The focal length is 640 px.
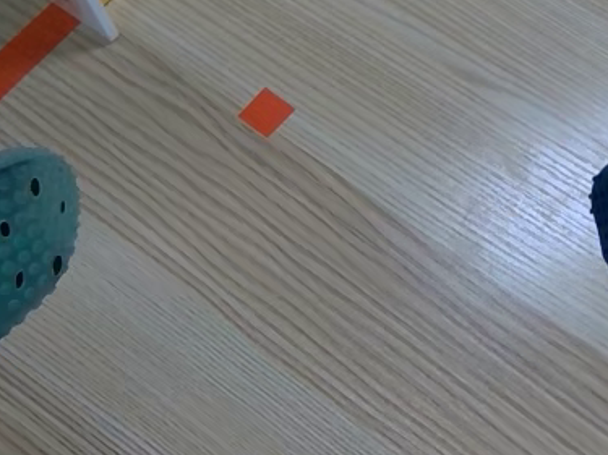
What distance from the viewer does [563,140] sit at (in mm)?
295

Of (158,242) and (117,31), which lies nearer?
(158,242)

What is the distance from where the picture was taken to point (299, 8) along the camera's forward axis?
1.057 feet

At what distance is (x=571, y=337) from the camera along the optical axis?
0.891 ft

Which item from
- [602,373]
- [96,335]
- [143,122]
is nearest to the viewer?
[602,373]

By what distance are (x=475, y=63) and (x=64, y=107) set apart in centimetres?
20.2

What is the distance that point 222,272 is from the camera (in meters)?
0.290

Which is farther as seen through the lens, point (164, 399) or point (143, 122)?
point (143, 122)

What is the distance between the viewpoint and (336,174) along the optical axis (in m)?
0.298

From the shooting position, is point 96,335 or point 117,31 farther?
point 117,31

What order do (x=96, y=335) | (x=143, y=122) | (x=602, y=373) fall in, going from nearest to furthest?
(x=602, y=373), (x=96, y=335), (x=143, y=122)

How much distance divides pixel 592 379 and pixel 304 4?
0.748 ft

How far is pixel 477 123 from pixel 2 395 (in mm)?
238

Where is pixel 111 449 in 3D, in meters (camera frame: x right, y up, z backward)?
(-0.076, -0.088, -0.275)

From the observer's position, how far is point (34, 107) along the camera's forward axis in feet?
1.038

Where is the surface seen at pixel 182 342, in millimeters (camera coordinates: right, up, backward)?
(-50, -48, -284)

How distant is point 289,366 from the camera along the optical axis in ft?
0.913

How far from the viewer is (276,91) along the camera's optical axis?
12.25 inches

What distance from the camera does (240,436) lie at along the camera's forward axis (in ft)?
0.895

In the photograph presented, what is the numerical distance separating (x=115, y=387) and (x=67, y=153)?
10.9 cm

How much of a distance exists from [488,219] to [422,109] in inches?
2.49

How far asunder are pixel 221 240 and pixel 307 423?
8.7 cm

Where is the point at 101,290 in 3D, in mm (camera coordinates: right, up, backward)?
(-86, -26, -292)
